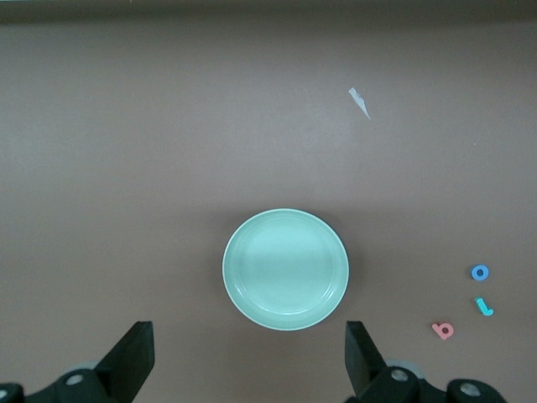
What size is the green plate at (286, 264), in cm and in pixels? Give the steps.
True span: about 19.8 cm
Opposite edges: (222, 269), (348, 269)
Span in pixels = 348 - 222 = 126 px
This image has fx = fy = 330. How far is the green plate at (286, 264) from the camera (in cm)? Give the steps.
Depth = focal length * true span / span in pixels = 330 * 19.8 / 126 = 51.9 cm
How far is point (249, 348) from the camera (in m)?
0.559
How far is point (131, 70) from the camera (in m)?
0.520
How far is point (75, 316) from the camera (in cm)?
58.1
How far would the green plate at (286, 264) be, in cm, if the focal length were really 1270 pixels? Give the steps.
Depth = focal length * true span / span in pixels = 1270 * 19.8 / 126 = 199.6 cm
